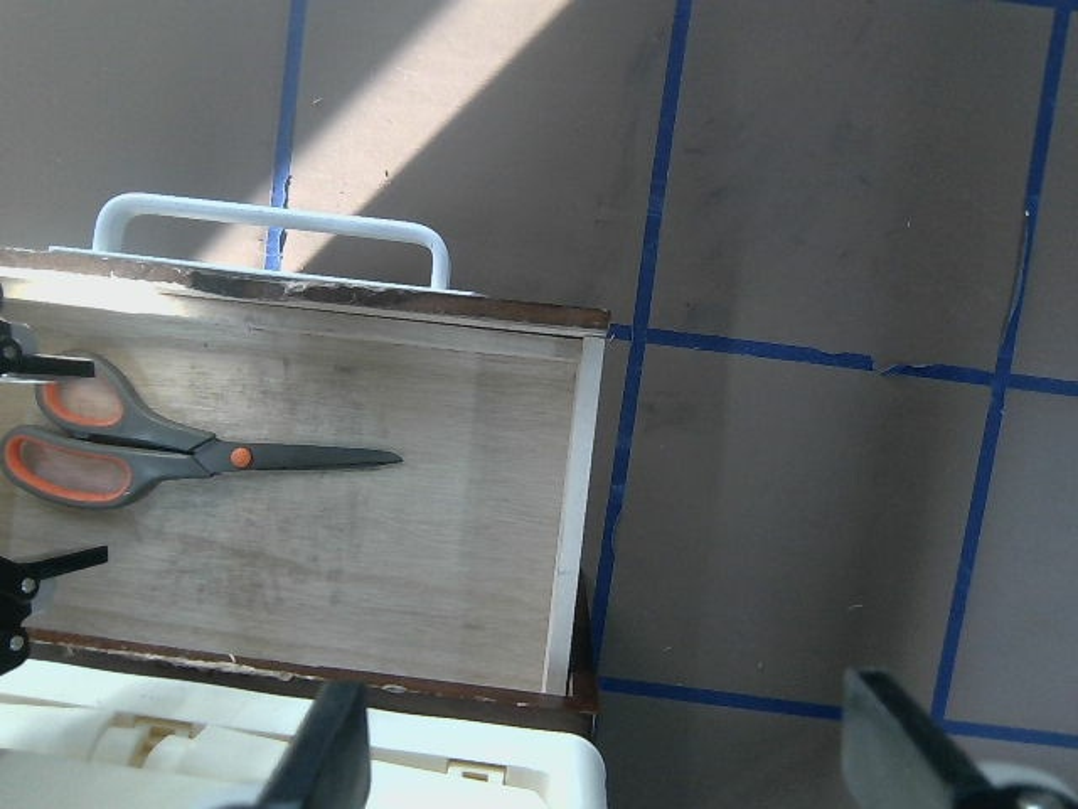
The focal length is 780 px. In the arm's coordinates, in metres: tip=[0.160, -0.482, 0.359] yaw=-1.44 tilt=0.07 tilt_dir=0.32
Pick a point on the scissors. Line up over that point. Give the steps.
Scissors: at (118, 450)
Where the gripper would land: (578, 513)
Gap right in the image ~ -0.226 m
Gap up in the image ~ 0.035 m
Image right, in the arm's axes = (cos(yaw), sin(yaw)) = (cos(-1.44), sin(-1.44)) = (0.130, -0.991)
Image up, in the arm's axes = (-sin(yaw), cos(yaw)) = (0.991, 0.130)
Move = gap right * image right + gap up * image up = -0.226 * (0.130, -0.991) + 0.035 * (0.991, 0.130) = (0.005, 0.229) m
Goal = tip + move = (0.160, -0.482) + (0.005, 0.229) = (0.165, -0.253) m
Distance to move = sqrt(0.005**2 + 0.229**2) = 0.229 m
Already lined up (within 0.02 m)? 0.229 >= 0.02, so no
